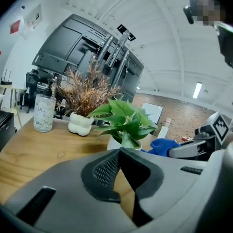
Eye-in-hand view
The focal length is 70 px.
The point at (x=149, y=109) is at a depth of 3.11 m.
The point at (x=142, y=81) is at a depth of 3.11 m.
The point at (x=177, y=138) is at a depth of 2.36 m.
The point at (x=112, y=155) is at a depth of 0.08 m.
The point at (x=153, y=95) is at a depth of 3.33 m.
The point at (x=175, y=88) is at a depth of 2.38 m.
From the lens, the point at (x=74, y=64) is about 0.43 m away.
